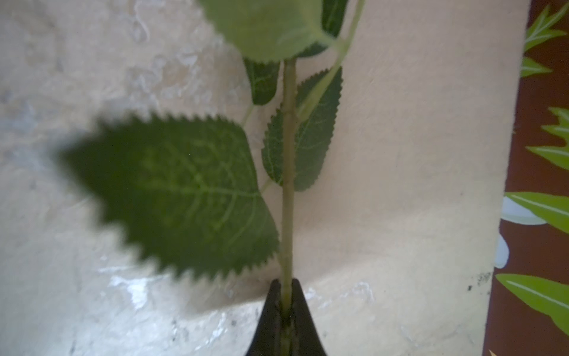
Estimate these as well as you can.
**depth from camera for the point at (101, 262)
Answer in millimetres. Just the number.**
76

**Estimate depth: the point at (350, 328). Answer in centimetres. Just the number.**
11.4

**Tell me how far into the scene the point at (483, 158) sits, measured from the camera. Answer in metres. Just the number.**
0.123

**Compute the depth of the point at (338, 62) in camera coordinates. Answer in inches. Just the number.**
3.5

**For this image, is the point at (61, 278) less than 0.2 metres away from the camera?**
yes

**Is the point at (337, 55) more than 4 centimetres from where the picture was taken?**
yes

